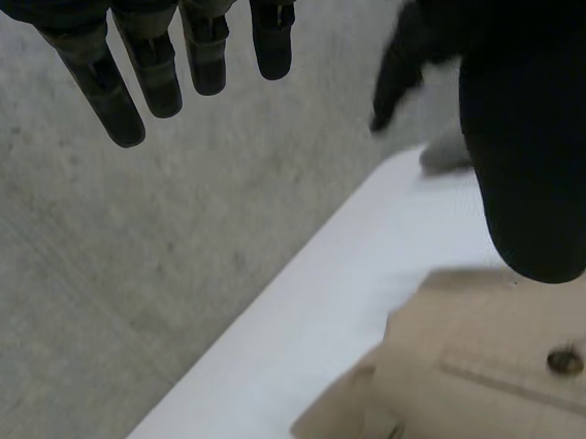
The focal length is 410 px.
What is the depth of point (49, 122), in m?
0.572
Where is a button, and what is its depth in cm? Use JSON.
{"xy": [564, 362], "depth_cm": 26.3}
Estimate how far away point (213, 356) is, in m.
0.628
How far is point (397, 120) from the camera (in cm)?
97.4
